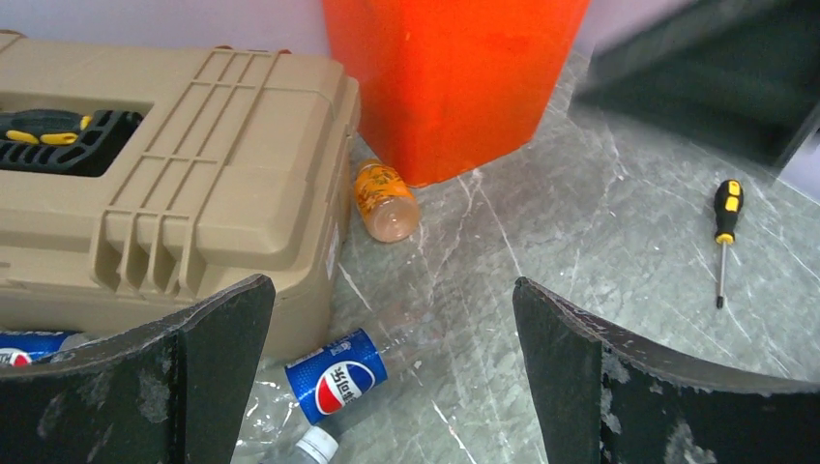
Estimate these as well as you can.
Q1. If the two vertical halves of the frame changed places, would the part of the tan toolbox at column 215, row 205 be found to the right of the centre line? Format: JSON
A1. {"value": "yes"}

Q2. If this photo were rotated 360 degrees, which side would the tan toolbox at column 215, row 205 be on, right or left? Format: JSON
A2. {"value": "left"}

